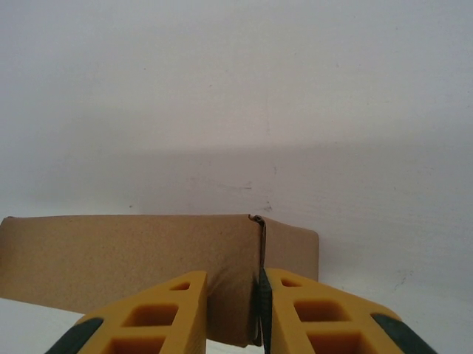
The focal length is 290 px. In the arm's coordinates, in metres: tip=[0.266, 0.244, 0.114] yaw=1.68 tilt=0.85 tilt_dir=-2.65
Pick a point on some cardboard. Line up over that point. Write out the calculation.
Cardboard: at (72, 263)
Where the gripper would land: (240, 286)
Error right in the picture ≈ -0.084 m
Error up in the picture ≈ 0.008 m
Picture right, in the arm's axes = (cos(yaw), sin(yaw)) = (cos(1.68), sin(1.68)) = (-0.109, 0.994)
Picture up, in the arm's axes = (-sin(yaw), cos(yaw)) = (-0.994, -0.109)
Move = error right × picture right + error up × picture up = -0.084 × (-0.109, 0.994) + 0.008 × (-0.994, -0.109) = (0.001, -0.084) m
New position = tip + move = (0.266, 0.244) + (0.001, -0.084) = (0.267, 0.160) m
Distance to move = √(0.001² + (-0.084)²) = 0.084 m
Lined up already (within 0.02 m)? 0.084 ≥ 0.02, so no
